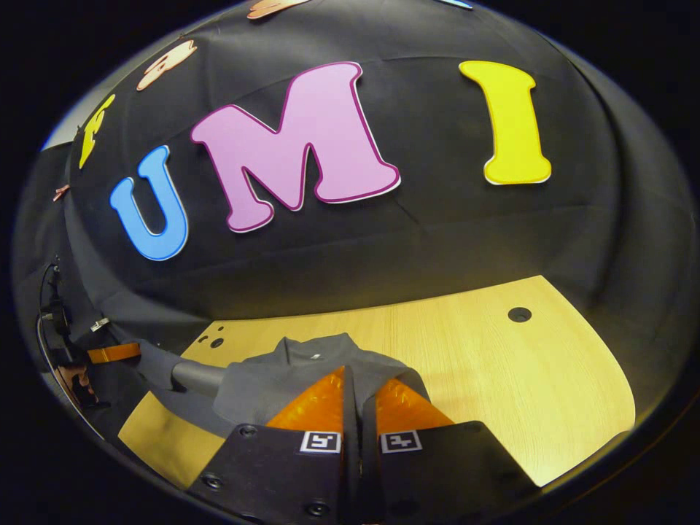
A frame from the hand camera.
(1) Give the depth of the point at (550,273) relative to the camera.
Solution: The range from the camera to the point at (550,273) is 45.1 cm.
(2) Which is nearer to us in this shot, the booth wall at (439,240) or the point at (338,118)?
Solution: For the booth wall at (439,240) versus the point at (338,118), closer to the camera is the point at (338,118).
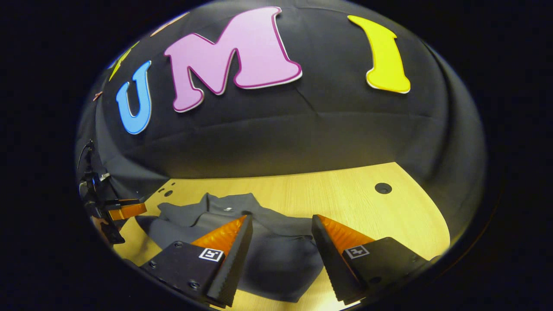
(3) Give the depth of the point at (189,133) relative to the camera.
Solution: The range from the camera to the point at (189,133) is 36.6 cm.
